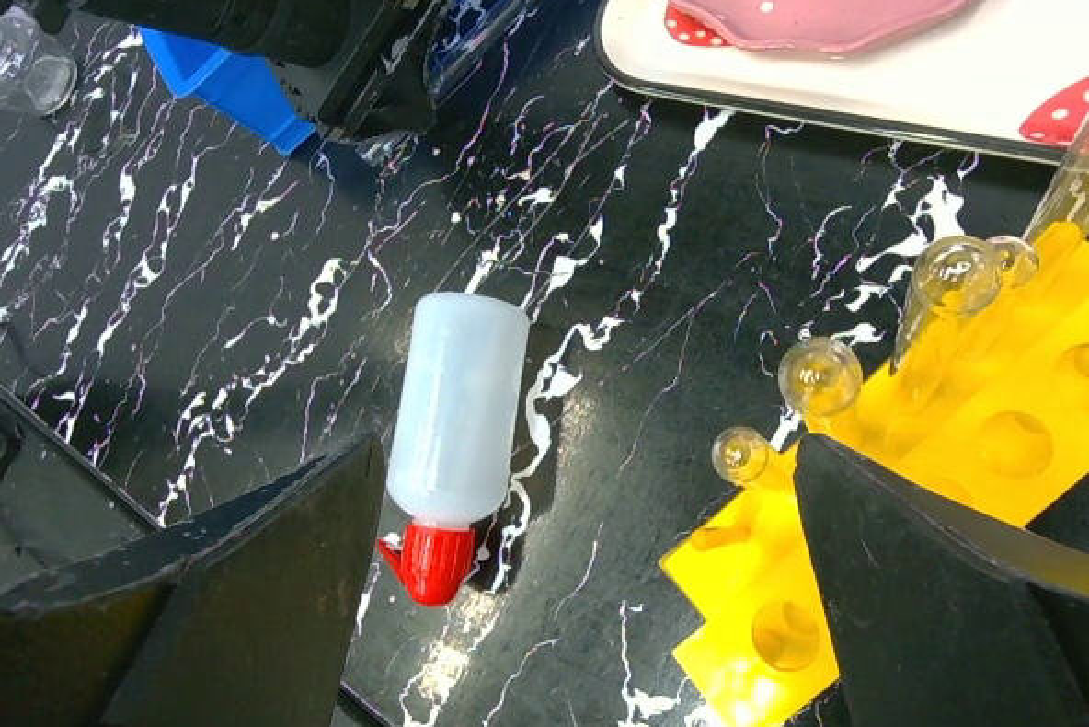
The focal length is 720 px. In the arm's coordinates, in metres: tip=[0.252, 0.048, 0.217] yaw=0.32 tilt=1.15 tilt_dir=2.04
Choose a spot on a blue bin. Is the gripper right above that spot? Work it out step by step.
Blue bin: pixel (240, 85)
Going straight down, the gripper lands at: (726, 502)
Error right in the image ≈ -0.249 m
Error up in the image ≈ 0.231 m
Image right, in the arm's axes = (cos(yaw), sin(yaw)) = (cos(0.32), sin(0.32)) = (0.949, 0.315)
Image up, in the arm's axes = (-sin(yaw), cos(yaw)) = (-0.315, 0.949)
Move = error right × image right + error up × image up = -0.249 × (0.949, 0.315) + 0.231 × (-0.315, 0.949) = (-0.309, 0.141) m
New position = tip + move = (0.252, 0.048) + (-0.309, 0.141) = (-0.057, 0.189) m
Distance to move = √((-0.309)² + 0.141²) = 0.340 m
Lined up (within 0.02 m)? 0.340 ≥ 0.02, so no
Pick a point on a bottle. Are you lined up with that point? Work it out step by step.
Bottle: pixel (464, 370)
Going straight down, the gripper lands at: (726, 502)
Error right in the image ≈ -0.116 m
Error up in the image ≈ 0.061 m
Image right, in the arm's axes = (cos(yaw), sin(yaw)) = (cos(0.32), sin(0.32)) = (0.949, 0.315)
Image up, in the arm's axes = (-sin(yaw), cos(yaw)) = (-0.315, 0.949)
Move = error right × image right + error up × image up = -0.116 × (0.949, 0.315) + 0.061 × (-0.315, 0.949) = (-0.129, 0.021) m
New position = tip + move = (0.252, 0.048) + (-0.129, 0.021) = (0.123, 0.069) m
Distance to move = √((-0.129)² + 0.021²) = 0.131 m
Lined up (within 0.02 m)? 0.131 ≥ 0.02, so no
